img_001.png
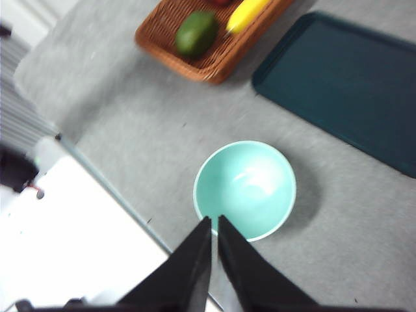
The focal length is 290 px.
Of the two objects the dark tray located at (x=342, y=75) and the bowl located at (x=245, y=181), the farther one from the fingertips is the dark tray.
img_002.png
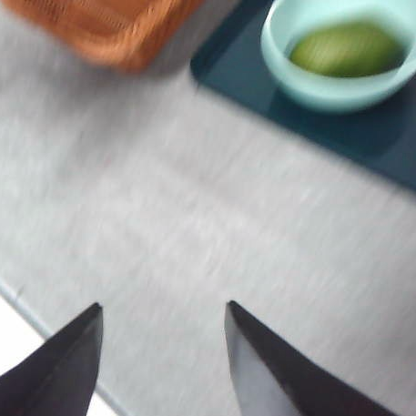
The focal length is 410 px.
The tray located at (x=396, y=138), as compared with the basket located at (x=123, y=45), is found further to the right in the image.
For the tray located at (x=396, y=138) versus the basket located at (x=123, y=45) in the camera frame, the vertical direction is down.
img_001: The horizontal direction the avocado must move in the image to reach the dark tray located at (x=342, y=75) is right.
